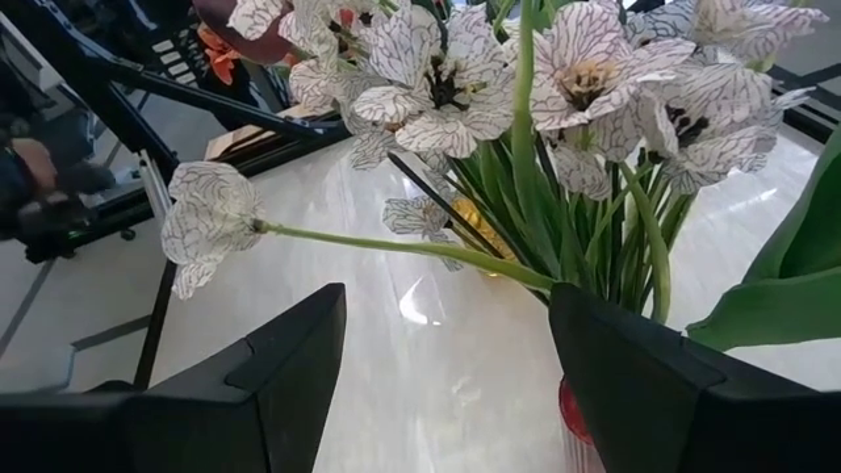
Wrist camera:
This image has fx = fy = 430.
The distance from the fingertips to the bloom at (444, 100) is 5 centimetres.
